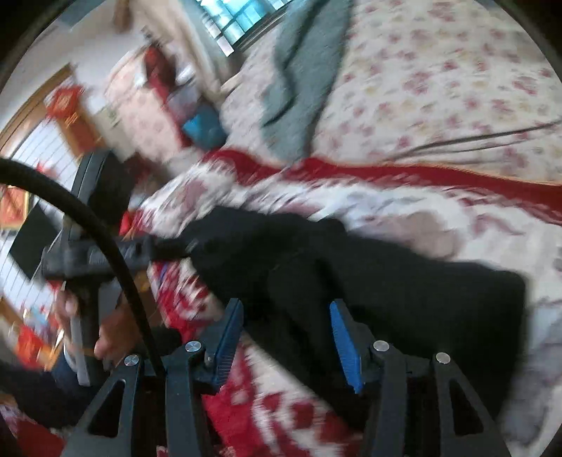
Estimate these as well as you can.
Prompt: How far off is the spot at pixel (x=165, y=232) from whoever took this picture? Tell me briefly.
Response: Close to 61.1 cm.

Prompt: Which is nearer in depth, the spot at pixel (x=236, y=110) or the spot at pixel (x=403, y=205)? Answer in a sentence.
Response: That's the spot at pixel (x=403, y=205).

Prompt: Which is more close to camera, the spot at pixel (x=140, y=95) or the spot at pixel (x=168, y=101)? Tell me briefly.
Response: The spot at pixel (x=168, y=101), by the look of it.

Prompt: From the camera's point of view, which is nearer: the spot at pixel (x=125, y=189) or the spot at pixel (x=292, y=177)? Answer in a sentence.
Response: The spot at pixel (x=125, y=189) is closest.

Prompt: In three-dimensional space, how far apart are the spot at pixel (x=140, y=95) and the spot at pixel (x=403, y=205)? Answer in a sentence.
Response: It comes to 186.0 cm.

